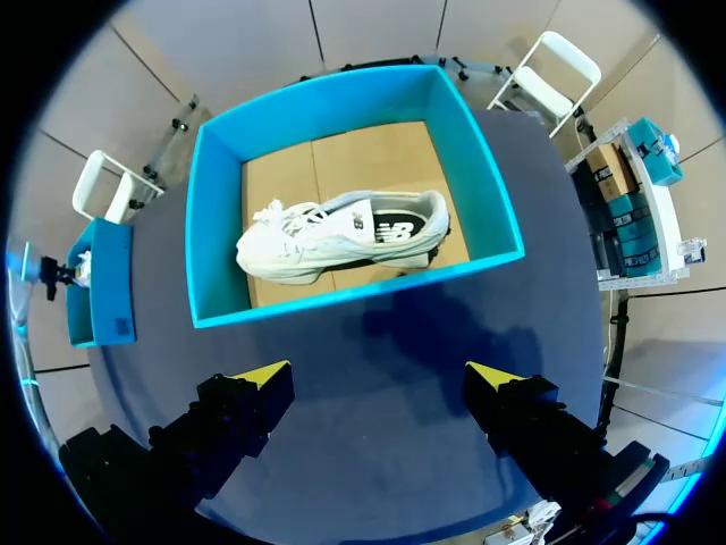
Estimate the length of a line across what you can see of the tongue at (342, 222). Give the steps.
Actual size: about 5.4 cm
Endpoints: (323, 224), (372, 220)
Apparent size = sqrt((372 - 323)^2 + (224 - 220)^2) = 49 px
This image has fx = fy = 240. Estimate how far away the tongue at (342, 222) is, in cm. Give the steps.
Depth = focal length * actual size / apparent size = 240 * 5.4 / 49 = 26.4 cm
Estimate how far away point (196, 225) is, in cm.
23.3
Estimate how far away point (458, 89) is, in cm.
126.1
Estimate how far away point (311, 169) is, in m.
0.363
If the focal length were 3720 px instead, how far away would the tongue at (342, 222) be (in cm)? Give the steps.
Depth = focal length * actual size / apparent size = 3720 * 5.4 / 49 = 410.0 cm
